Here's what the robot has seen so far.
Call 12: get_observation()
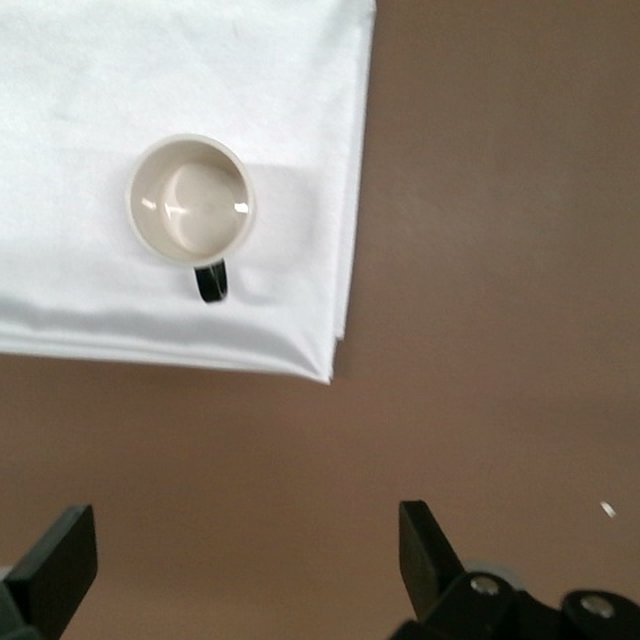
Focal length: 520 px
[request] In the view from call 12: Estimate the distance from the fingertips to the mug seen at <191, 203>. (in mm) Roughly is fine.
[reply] Approximately 347 mm
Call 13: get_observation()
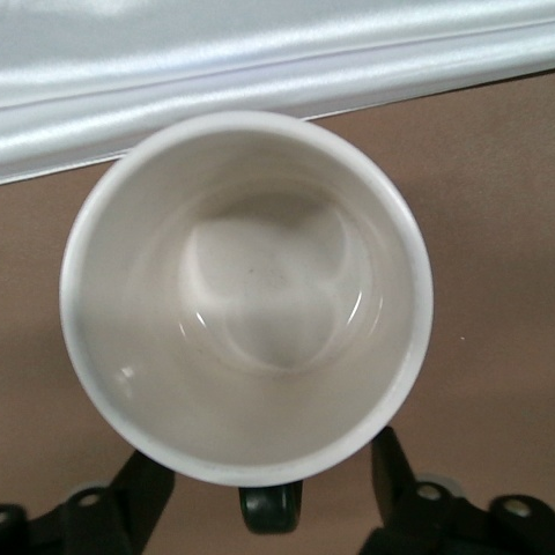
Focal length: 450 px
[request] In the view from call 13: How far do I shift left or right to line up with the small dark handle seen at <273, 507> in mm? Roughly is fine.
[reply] Right by 2 mm
